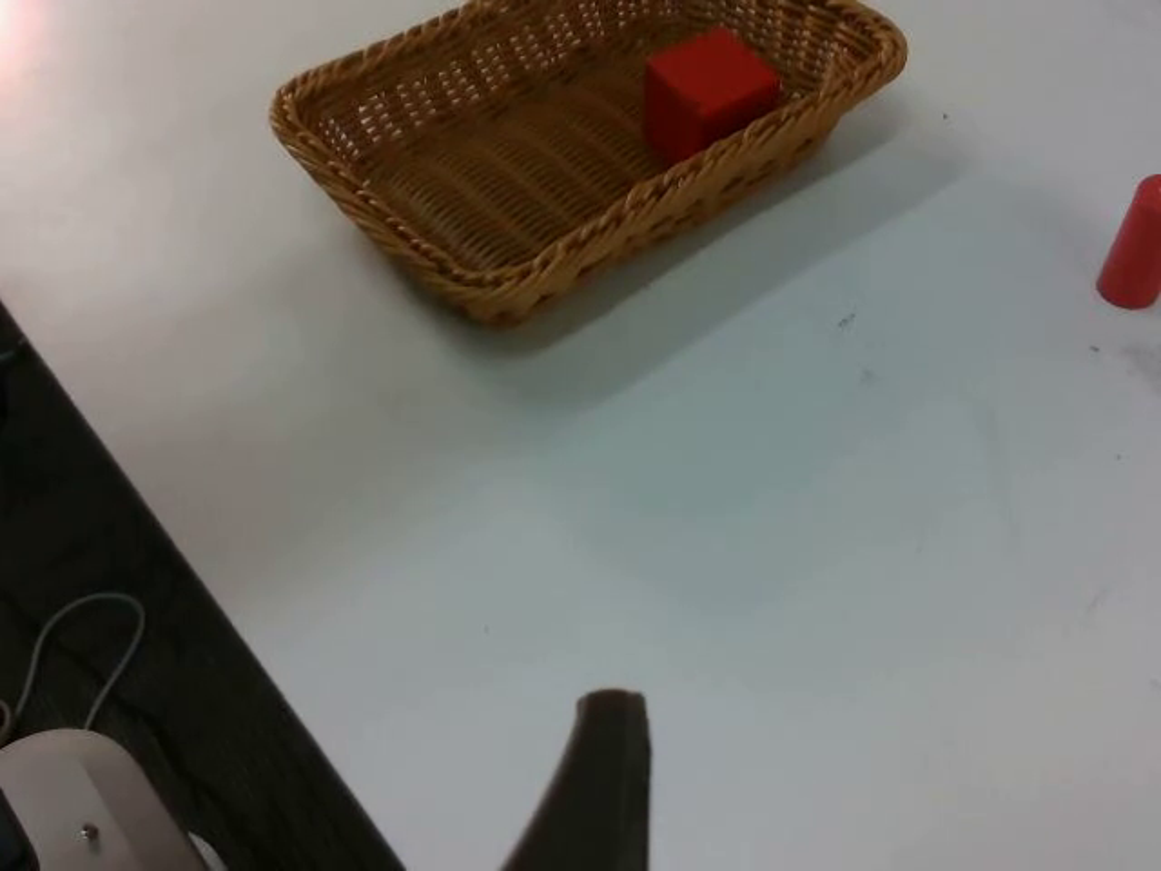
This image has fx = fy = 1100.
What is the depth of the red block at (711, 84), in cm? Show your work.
Real size ~ 6.5 cm
Opposite edges: (645, 120), (760, 58)
Size in pixels = sqrt((760 - 645)**2 + (120 - 58)**2) = 131 px
Distance from the camera = focal length * real size / size in pixels = 1100 * 6.5 / 131 = 54.6 cm
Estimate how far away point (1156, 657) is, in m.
0.42
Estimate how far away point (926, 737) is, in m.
0.40
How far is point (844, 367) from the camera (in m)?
0.52
